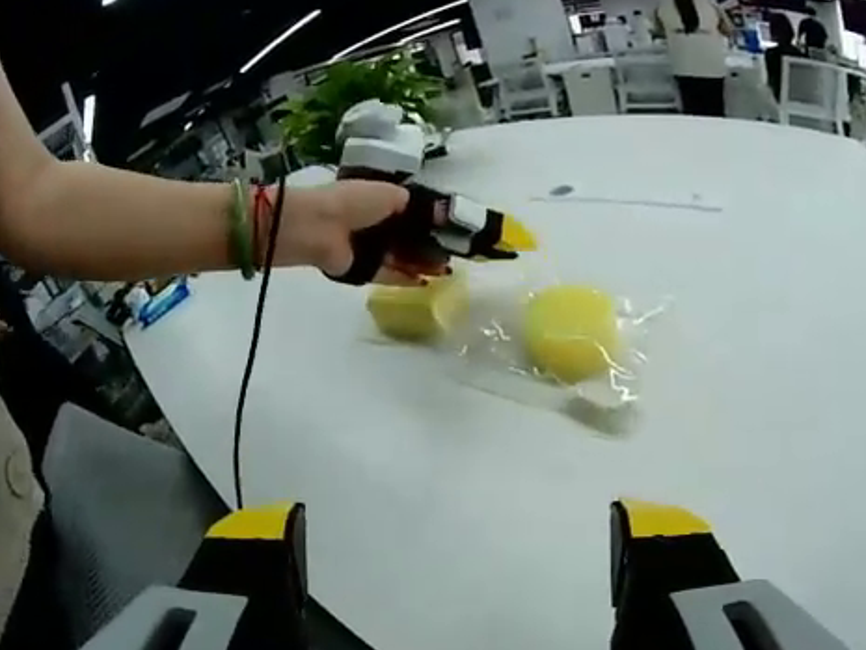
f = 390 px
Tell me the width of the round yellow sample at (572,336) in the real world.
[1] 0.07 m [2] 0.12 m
1
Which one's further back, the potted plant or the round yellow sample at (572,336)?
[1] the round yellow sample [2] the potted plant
2
